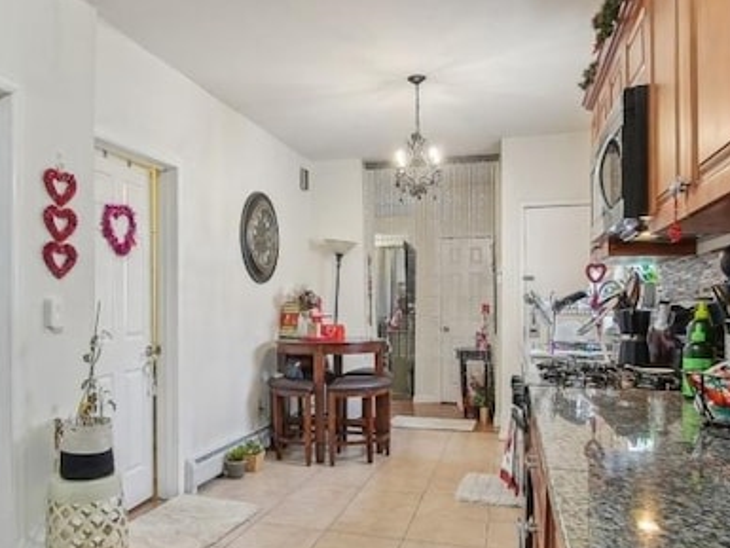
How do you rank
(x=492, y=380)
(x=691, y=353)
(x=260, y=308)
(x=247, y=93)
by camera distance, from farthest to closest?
(x=492, y=380) > (x=260, y=308) > (x=247, y=93) > (x=691, y=353)

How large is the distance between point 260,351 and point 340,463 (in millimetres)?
1096

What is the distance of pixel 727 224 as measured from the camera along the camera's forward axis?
5.80 ft

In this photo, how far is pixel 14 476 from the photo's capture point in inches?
87.5

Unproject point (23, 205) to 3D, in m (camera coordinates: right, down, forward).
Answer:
(-1.37, -0.27, 2.31)

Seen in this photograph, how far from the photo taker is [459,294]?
6.84 m

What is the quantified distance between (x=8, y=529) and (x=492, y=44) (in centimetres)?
325

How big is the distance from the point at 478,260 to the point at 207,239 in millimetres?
3657

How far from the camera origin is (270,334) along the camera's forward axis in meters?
4.94

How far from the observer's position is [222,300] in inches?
164

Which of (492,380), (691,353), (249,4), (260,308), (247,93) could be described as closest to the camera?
(691,353)

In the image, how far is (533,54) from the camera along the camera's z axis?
3510 millimetres

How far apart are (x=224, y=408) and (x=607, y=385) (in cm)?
267

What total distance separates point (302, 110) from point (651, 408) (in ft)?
10.7

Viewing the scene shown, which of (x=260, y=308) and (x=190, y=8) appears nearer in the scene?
(x=190, y=8)

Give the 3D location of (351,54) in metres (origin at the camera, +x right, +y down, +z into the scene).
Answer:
(-0.08, -1.21, 3.39)

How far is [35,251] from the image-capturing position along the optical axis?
2.36 m

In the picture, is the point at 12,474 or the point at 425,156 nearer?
the point at 12,474

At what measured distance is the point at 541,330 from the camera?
5.20 m

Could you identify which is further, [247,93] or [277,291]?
[277,291]

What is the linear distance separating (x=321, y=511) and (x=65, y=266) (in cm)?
193

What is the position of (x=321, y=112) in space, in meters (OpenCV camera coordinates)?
(-0.33, -1.17, 4.44)

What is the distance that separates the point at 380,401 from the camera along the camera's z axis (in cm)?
475
